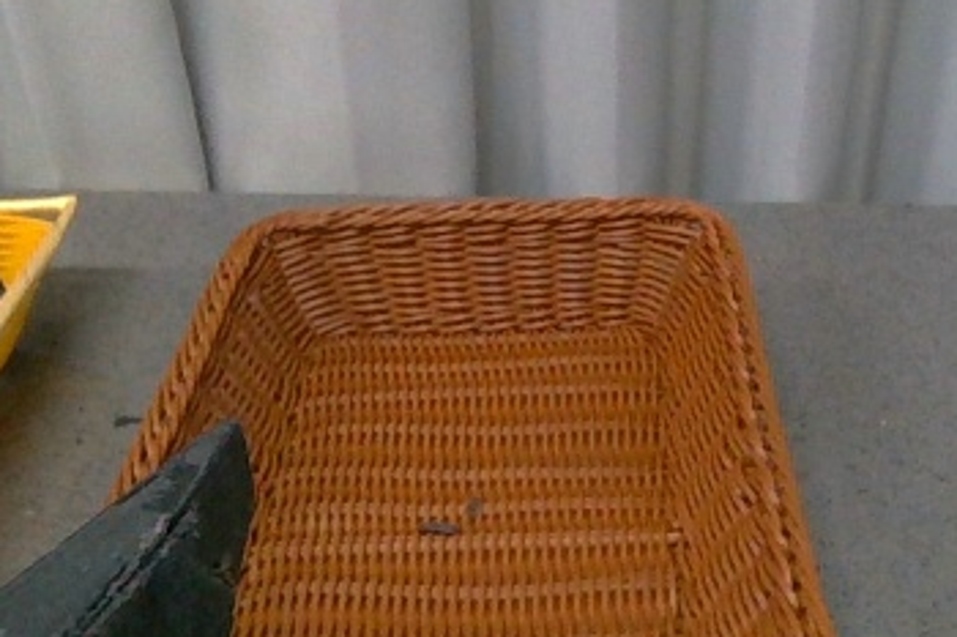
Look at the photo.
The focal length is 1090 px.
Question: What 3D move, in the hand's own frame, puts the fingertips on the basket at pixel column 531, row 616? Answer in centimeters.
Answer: 3.1 centimetres left, 26.7 centimetres down and 19.9 centimetres forward from the fingertips.

